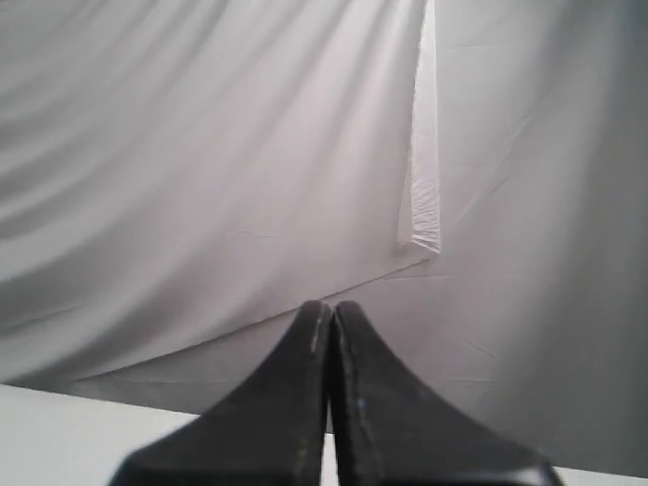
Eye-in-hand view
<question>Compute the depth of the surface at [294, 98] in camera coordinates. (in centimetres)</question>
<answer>I'd estimate 115.2cm.</answer>
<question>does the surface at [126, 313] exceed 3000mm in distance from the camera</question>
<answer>No</answer>
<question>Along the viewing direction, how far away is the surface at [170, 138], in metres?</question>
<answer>About 1.211m.</answer>
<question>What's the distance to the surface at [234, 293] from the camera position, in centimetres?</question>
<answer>I'd say 124.9cm.</answer>
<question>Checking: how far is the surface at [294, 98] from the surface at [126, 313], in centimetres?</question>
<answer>Straight line: 69.3cm.</answer>
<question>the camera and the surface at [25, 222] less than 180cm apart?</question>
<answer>Yes</answer>
